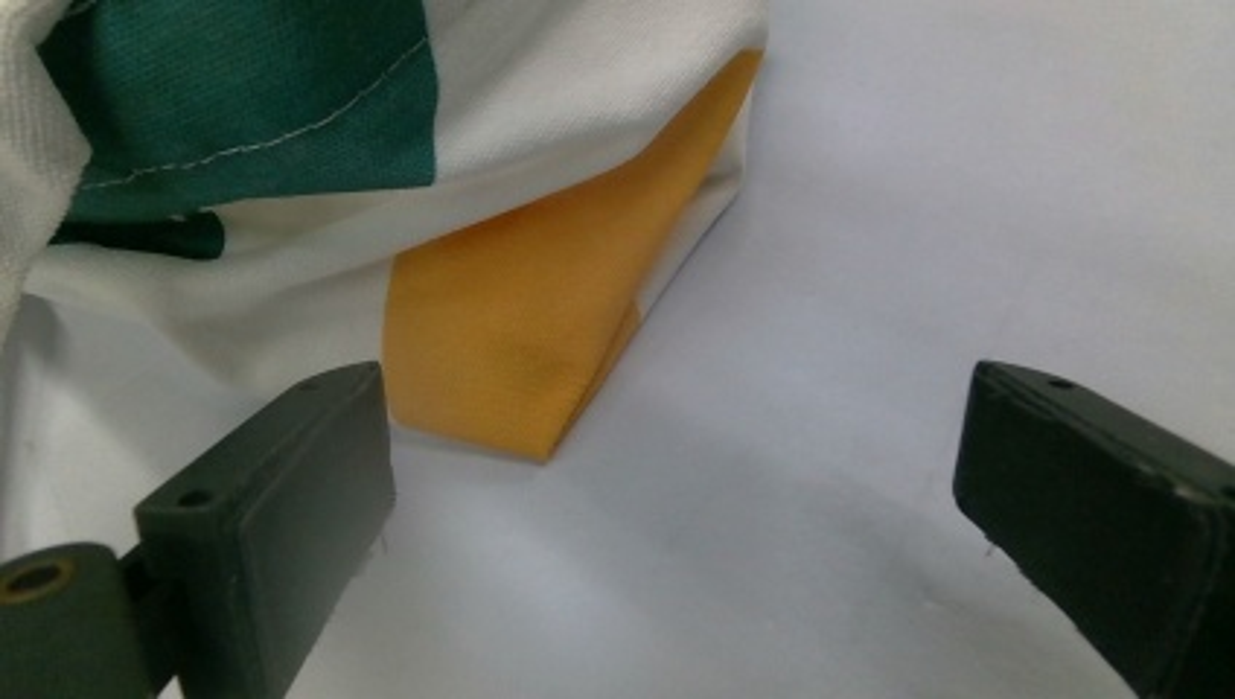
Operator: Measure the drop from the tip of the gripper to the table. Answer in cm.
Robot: 3.3
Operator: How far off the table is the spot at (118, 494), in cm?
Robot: 0.0
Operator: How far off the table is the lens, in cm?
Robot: 13.5
